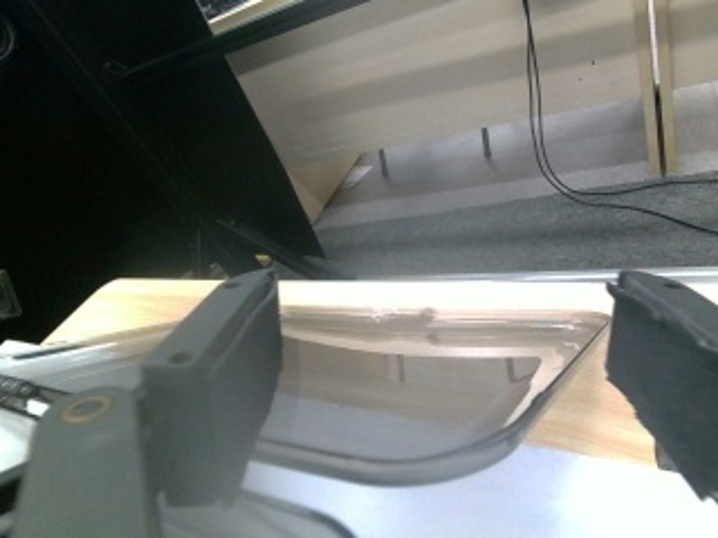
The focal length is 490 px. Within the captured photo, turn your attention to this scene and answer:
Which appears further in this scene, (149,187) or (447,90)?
(149,187)

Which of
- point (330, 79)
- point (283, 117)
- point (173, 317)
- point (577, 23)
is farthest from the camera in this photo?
point (283, 117)

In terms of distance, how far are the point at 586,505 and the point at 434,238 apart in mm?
1343

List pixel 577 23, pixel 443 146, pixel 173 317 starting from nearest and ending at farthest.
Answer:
pixel 173 317 → pixel 577 23 → pixel 443 146

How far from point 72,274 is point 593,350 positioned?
1.432 m

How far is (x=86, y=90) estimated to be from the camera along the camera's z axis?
4.071ft

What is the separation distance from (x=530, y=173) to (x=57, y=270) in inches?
53.42

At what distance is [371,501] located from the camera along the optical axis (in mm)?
188

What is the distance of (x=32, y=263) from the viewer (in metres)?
1.290

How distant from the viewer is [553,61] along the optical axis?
109.8cm

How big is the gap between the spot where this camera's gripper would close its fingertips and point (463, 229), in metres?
1.365

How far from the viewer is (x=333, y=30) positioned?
127.1 cm

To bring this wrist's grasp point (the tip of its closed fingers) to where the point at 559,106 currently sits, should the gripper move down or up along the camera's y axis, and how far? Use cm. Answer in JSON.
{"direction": "up", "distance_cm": 41.1}

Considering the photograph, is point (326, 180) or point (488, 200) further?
point (326, 180)

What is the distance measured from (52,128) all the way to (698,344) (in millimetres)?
1499

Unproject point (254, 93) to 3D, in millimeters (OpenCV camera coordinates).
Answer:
(-316, -540, 1521)

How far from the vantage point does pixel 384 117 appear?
1400 mm

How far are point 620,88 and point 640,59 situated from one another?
76 mm

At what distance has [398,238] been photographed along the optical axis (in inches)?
61.51

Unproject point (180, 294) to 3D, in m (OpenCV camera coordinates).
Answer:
(-0.155, 0.023, 0.441)

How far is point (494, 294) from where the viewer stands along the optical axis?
277 mm

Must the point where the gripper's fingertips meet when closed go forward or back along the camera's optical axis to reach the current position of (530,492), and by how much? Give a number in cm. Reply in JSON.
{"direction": "forward", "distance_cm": 5.2}

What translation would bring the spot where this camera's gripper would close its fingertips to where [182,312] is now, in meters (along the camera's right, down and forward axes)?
(-0.161, 0.029, 0.300)

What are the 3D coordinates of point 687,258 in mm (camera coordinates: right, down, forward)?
(716, -22, 1000)

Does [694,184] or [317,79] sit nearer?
[694,184]

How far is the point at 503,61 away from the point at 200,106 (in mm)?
732

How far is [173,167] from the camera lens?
134.2 cm
